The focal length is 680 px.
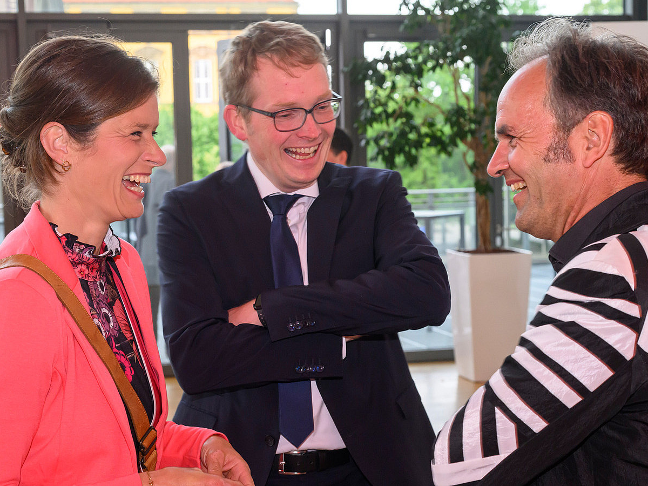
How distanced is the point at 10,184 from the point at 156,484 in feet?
2.35

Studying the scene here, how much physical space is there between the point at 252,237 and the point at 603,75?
901 mm

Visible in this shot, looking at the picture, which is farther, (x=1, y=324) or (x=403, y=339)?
(x=403, y=339)

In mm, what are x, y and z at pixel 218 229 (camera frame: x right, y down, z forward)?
(-263, -33, 1713)

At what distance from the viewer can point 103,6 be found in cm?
563

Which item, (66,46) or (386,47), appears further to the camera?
(386,47)

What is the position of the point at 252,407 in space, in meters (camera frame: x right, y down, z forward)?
(-0.16, 0.38, 1.59)

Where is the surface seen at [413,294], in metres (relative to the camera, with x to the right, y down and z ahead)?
(0.22, 0.13, 1.66)

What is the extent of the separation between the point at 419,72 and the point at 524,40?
3.91 m

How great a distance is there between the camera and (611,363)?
95 centimetres

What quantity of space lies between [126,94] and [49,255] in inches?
13.5

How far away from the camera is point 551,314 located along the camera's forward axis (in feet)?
3.30

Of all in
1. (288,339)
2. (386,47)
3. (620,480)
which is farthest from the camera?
(386,47)

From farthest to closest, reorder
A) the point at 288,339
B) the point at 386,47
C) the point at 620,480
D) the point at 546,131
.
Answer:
the point at 386,47
the point at 288,339
the point at 546,131
the point at 620,480

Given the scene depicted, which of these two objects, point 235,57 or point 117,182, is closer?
point 117,182

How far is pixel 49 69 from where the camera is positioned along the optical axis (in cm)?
125

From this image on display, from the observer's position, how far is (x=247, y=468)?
1373 mm

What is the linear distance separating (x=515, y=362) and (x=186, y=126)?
16.7ft

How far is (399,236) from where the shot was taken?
5.82 ft

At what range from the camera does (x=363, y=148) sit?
19.4 ft

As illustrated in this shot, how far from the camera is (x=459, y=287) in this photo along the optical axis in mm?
5346

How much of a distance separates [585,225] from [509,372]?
302mm

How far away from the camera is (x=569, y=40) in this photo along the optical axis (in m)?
1.20
